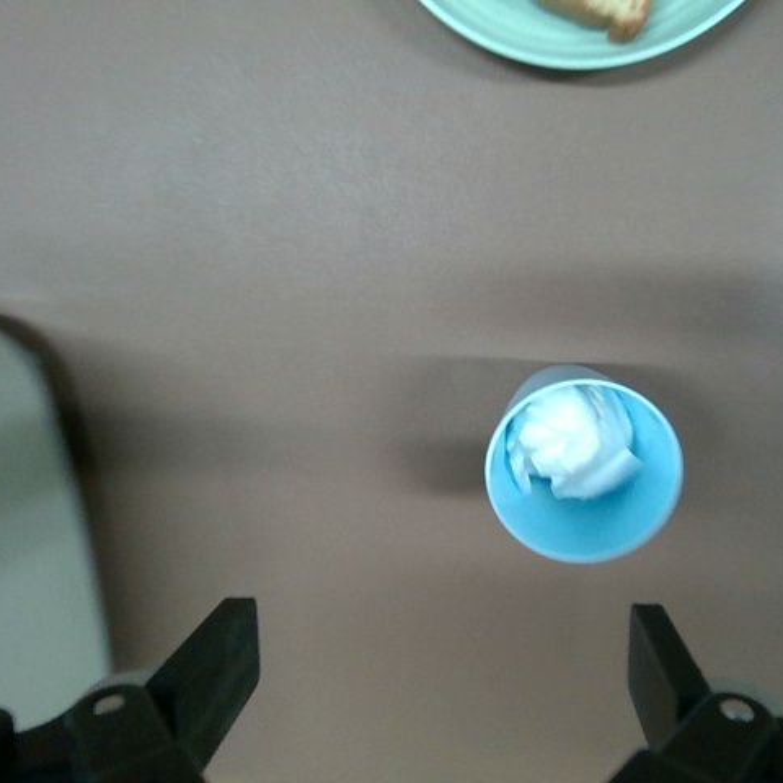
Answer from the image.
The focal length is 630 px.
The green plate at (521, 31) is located 24.9 centimeters from the end effector's fingertips.
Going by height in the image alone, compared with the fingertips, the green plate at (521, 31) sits higher.
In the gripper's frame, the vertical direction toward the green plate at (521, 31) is up.
